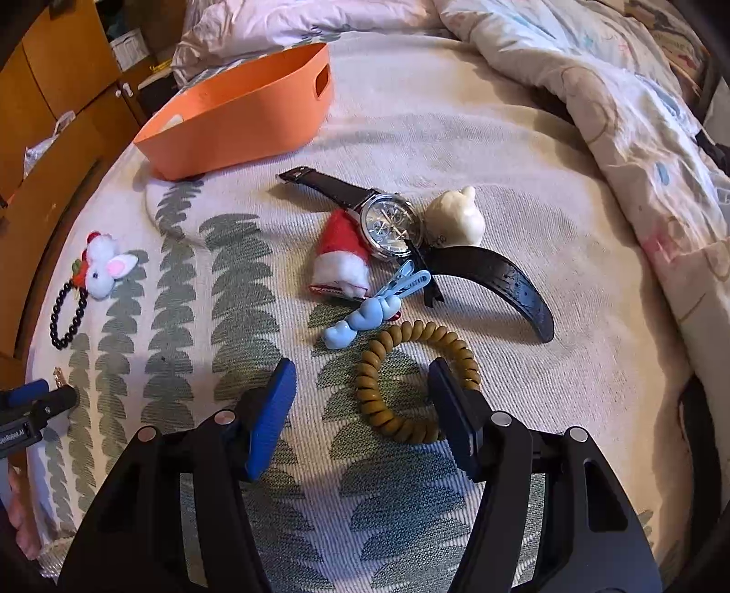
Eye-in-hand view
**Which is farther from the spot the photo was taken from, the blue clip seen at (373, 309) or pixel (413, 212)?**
pixel (413, 212)

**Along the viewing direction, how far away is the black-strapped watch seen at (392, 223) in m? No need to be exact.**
~0.14 m

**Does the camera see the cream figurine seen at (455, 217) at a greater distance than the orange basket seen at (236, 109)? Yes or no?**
no

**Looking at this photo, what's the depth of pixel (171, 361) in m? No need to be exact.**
~0.14 m

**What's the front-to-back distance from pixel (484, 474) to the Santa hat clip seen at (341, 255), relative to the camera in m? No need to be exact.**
~0.07 m

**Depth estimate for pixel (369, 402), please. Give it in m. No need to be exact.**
~0.11 m

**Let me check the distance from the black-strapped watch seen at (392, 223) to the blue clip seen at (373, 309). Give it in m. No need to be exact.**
~0.05 m

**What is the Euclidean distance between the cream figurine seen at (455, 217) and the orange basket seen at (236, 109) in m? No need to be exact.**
~0.16 m

